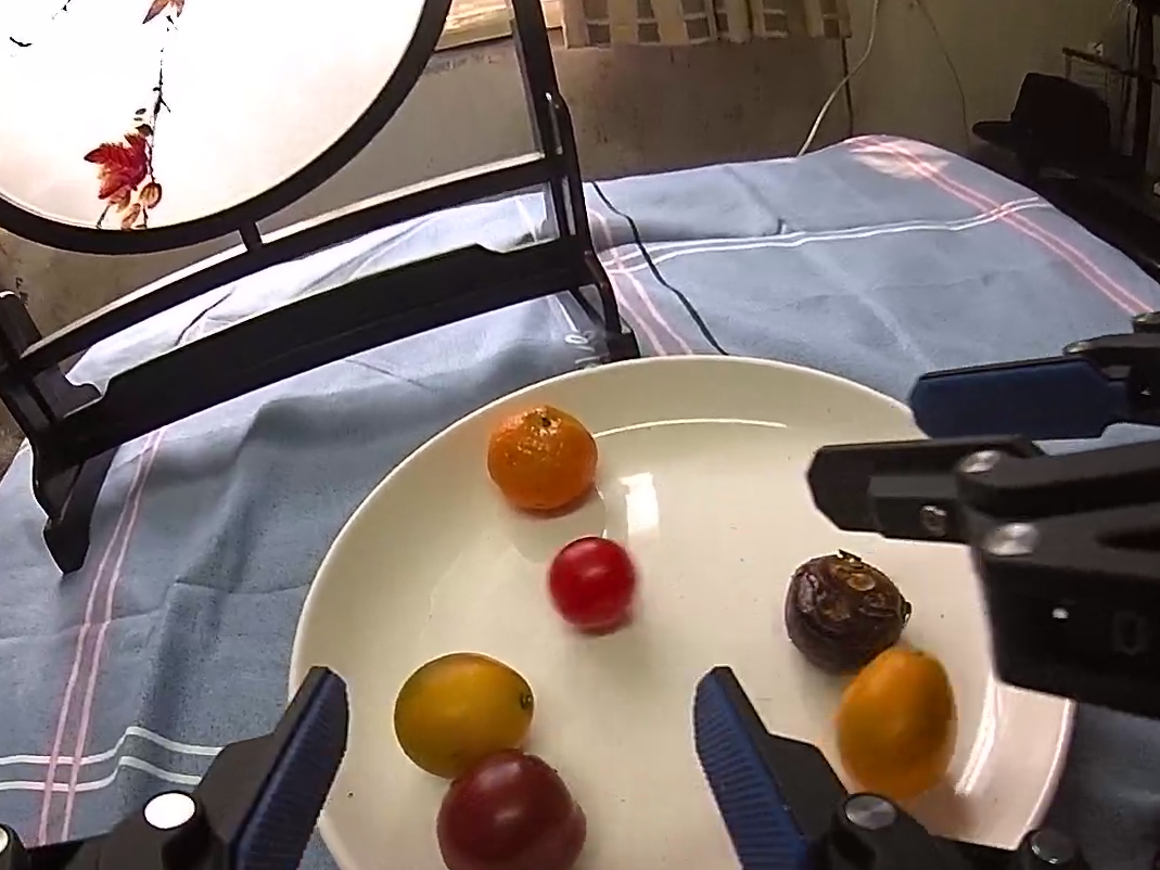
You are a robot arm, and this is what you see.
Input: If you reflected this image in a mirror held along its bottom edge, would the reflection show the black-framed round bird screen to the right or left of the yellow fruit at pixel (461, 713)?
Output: Left.
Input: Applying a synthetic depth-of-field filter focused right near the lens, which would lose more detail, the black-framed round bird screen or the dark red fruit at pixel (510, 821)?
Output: The black-framed round bird screen.
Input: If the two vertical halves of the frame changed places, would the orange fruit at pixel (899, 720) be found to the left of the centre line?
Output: Yes.
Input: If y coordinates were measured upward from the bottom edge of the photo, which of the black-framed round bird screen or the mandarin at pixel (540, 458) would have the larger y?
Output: The black-framed round bird screen.
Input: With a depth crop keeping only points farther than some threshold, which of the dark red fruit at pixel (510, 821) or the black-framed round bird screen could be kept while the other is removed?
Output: The black-framed round bird screen.
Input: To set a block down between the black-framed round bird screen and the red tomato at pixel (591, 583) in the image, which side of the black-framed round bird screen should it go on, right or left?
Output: Right.
